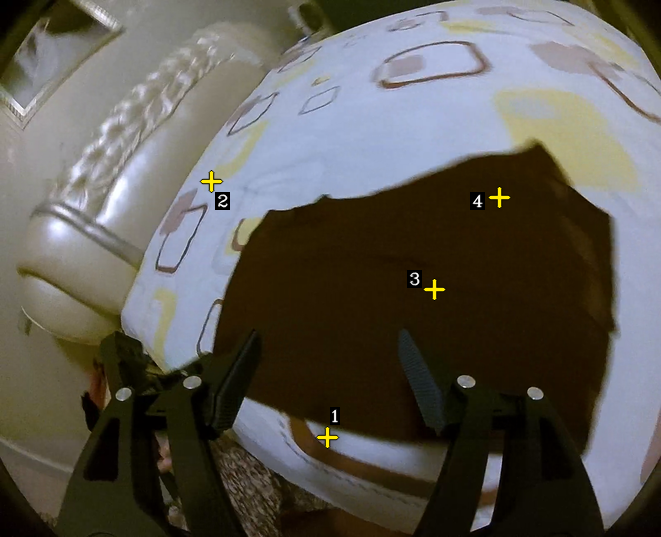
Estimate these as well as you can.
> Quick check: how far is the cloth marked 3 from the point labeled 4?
4.3 in
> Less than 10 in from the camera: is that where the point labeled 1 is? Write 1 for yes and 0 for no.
1
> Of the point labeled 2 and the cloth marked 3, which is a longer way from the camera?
the point labeled 2
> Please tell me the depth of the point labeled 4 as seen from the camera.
7.5 in
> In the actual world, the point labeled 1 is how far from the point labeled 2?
28.9 in
